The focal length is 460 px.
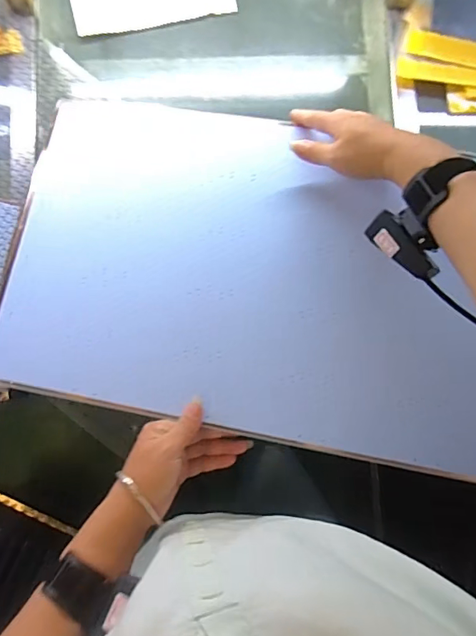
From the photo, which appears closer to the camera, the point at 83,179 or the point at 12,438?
the point at 83,179

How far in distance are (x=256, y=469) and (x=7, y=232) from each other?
59.0 centimetres

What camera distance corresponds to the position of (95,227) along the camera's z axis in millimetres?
513

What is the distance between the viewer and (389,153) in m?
0.430

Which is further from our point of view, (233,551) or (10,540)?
(10,540)

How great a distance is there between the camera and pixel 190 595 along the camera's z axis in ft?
0.893

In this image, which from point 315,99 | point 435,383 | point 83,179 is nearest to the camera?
point 435,383

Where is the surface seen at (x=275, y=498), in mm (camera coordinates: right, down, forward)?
(67, 331, 848)

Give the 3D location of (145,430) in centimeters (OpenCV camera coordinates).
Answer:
(-9.3, 11.2, 45.0)

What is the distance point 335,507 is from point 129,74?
0.757 metres

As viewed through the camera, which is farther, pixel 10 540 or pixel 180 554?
pixel 10 540

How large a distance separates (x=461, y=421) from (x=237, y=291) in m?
0.250

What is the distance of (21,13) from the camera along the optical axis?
1.960 ft

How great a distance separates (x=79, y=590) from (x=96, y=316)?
0.260m

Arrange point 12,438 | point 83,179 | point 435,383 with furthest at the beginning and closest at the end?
point 12,438 > point 83,179 > point 435,383

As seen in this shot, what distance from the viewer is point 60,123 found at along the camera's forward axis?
561mm

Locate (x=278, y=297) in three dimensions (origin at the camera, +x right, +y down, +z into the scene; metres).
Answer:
(0.041, -0.021, 0.495)

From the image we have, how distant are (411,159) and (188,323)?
25.4cm

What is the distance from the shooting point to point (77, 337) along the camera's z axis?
0.482 metres

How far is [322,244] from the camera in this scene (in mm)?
509

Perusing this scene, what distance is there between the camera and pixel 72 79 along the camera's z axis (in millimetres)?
602

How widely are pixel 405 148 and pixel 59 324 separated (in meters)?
0.374

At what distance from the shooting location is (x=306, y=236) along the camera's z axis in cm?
51.2
